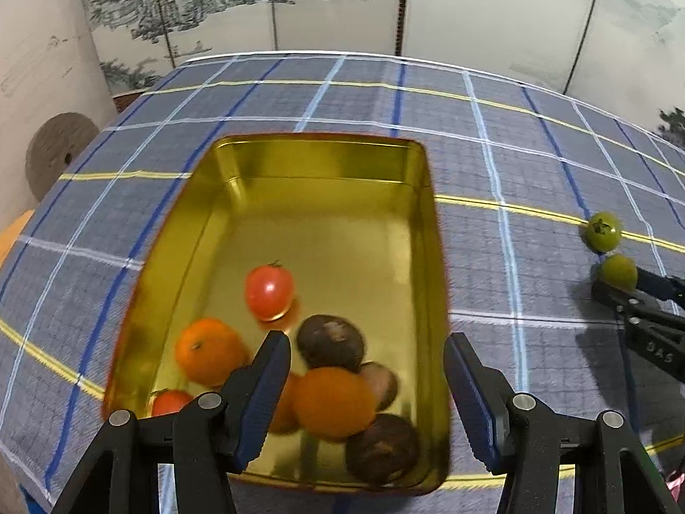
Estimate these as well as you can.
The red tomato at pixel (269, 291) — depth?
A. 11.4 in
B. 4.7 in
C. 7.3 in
C
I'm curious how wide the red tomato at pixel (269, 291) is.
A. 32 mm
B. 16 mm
A
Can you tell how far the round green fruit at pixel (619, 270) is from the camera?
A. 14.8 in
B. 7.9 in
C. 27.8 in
B
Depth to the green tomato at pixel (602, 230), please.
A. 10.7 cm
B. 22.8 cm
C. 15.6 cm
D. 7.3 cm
B
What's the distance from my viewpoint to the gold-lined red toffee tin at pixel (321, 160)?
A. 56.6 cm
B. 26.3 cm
B
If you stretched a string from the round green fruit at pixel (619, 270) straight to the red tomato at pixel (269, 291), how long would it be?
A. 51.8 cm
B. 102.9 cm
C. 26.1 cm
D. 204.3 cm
C
